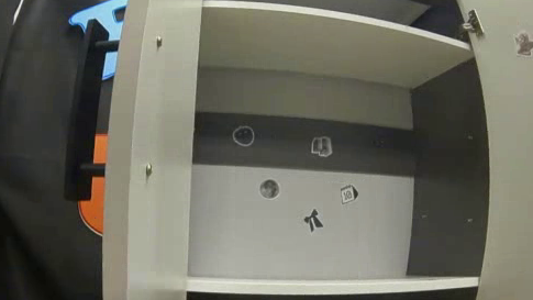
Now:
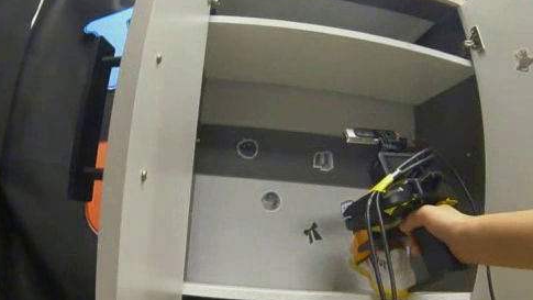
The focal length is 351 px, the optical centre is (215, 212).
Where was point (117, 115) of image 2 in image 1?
[116, 104]
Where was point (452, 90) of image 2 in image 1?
[449, 73]
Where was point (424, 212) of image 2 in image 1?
moved
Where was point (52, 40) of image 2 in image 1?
[36, 33]
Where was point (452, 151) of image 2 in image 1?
[452, 134]
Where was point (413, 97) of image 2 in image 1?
[410, 80]
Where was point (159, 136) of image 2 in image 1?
[162, 126]
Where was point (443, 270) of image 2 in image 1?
[449, 256]
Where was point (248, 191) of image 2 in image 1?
[247, 180]
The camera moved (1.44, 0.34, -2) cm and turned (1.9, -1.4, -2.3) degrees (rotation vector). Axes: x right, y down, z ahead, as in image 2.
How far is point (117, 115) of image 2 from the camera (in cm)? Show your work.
Match in image 1: (116, 104)
Lens distortion: too large to triangulate
Depth by eye ≈ 20.6 cm
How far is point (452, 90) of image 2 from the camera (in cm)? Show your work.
Match in image 1: (449, 73)
Lens distortion: too large to triangulate
Depth by eye ≈ 52.6 cm
